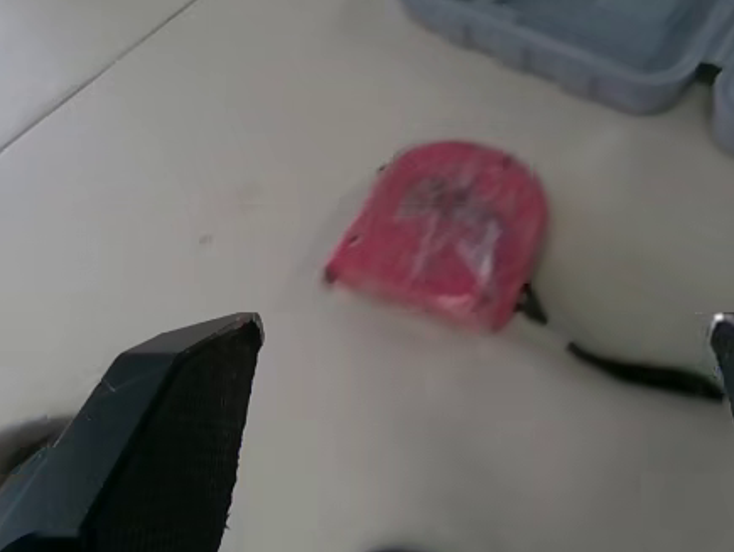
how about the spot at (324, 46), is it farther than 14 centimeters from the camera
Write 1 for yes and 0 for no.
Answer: 1
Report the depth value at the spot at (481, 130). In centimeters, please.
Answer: approx. 23.3 centimeters
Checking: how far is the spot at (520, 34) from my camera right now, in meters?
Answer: approx. 0.237 meters
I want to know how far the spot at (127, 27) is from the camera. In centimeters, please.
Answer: approx. 30.0 centimeters
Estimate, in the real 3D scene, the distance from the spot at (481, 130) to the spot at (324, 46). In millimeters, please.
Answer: approx. 78 millimeters
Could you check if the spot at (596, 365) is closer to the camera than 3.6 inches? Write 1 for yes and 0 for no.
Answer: 0
